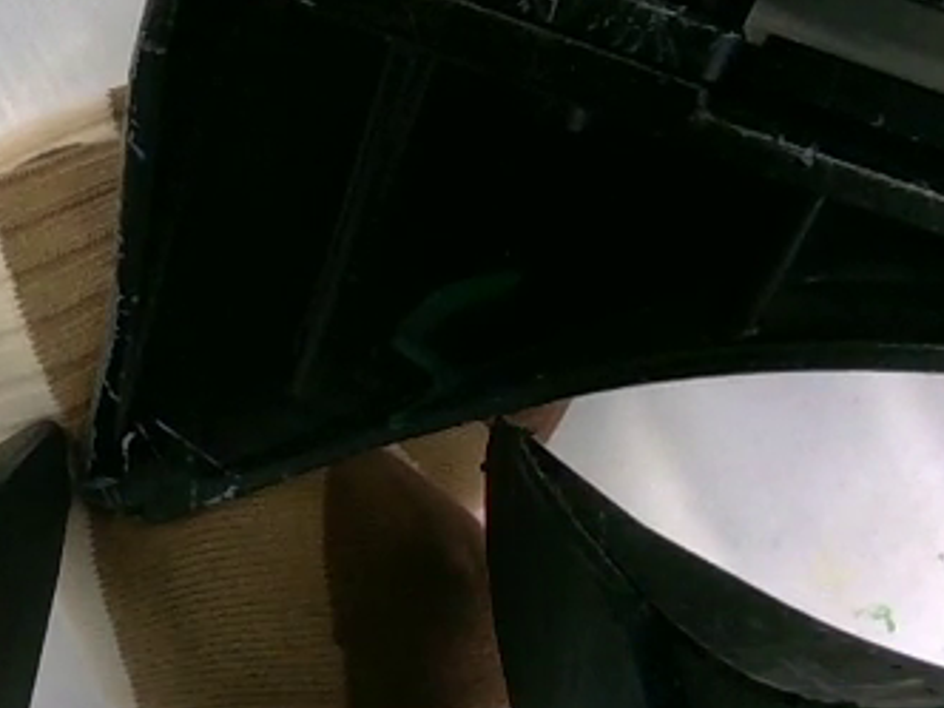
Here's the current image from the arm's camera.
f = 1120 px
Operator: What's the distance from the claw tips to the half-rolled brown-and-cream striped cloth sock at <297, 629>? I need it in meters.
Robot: approx 0.023 m
